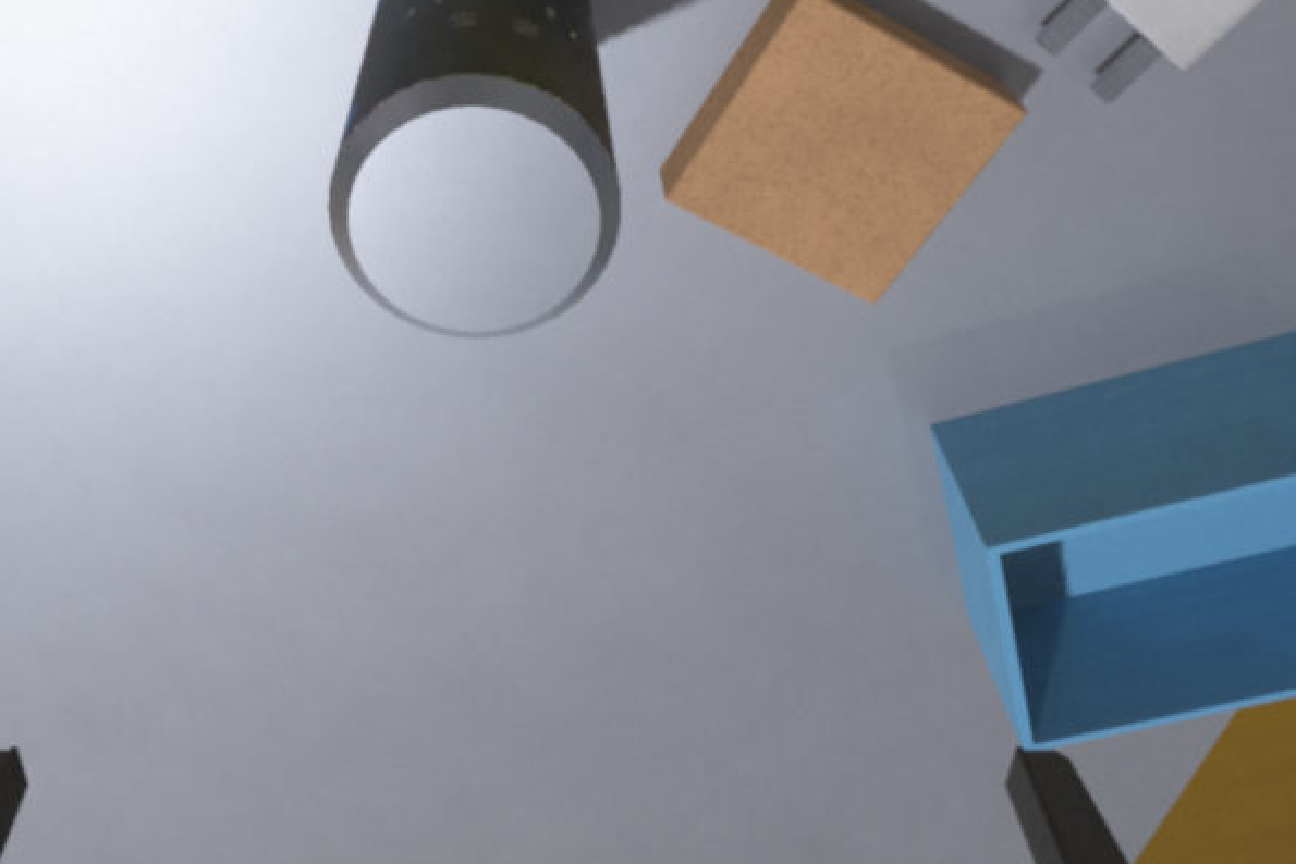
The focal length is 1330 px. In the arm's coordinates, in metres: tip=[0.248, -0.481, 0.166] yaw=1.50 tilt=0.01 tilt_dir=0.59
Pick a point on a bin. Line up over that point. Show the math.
Bin: at (1140, 584)
Where the gripper would land: (513, 192)
Gap right in the picture ≈ 0.216 m
Gap up in the picture ≈ -0.212 m
Picture right, in the arm's axes = (cos(yaw), sin(yaw)) = (cos(1.50), sin(1.50)) = (0.071, 0.997)
Picture up, in the arm's axes = (-sin(yaw), cos(yaw)) = (-0.997, 0.071)
Move = gap right * picture right + gap up * picture up = 0.216 * (0.071, 0.997) + (-0.212) * (-0.997, 0.071) = (0.227, 0.200) m
Target = tip + move = (0.248, -0.481) + (0.227, 0.200) = (0.475, -0.281) m
Distance to move = sqrt(0.227^2 + 0.200^2) = 0.303 m
Lined up before the move (within 0.02 m)? 0.303 >= 0.02, so no
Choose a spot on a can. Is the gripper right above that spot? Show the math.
Can: at (478, 127)
Where the gripper would land: (513, 192)
Gap right in the picture ≈ -0.007 m
Gap up in the picture ≈ 0.013 m
Picture right, in the arm's axes = (cos(yaw), sin(yaw)) = (cos(1.50), sin(1.50)) = (0.071, 0.997)
Picture up, in the arm's axes = (-sin(yaw), cos(yaw)) = (-0.997, 0.071)
Move = gap right * picture right + gap up * picture up = -0.007 * (0.071, 0.997) + 0.013 * (-0.997, 0.071) = (-0.013, -0.006) m
Target = tip + move = (0.248, -0.481) + (-0.013, -0.006) = (0.235, -0.487) m
Distance to move = sqrt((-0.013)^2 + (-0.006)^2) = 0.014 m
Lined up (within 0.02 m)? 0.014 < 0.02, so yes
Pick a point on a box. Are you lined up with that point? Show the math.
Box: at (837, 138)
Where the gripper would land: (513, 192)
Gap right in the picture ≈ 0.085 m
Gap up in the picture ≈ -0.040 m (as if seen from straight overhead; perspective puts the point's pixel above the landing spot)
Picture right, in the arm's axes = (cos(yaw), sin(yaw)) = (cos(1.50), sin(1.50)) = (0.071, 0.997)
Picture up, in the arm's axes = (-sin(yaw), cos(yaw)) = (-0.997, 0.071)
Move = gap right * picture right + gap up * picture up = 0.085 * (0.071, 0.997) + (-0.040) * (-0.997, 0.071) = (0.046, 0.082) m
Target = tip + move = (0.248, -0.481) + (0.046, 0.082) = (0.294, -0.399) m
Distance to move = sqrt(0.046^2 + 0.082^2) = 0.094 m
Lined up (within 0.02 m)? 0.094 >= 0.02, so no
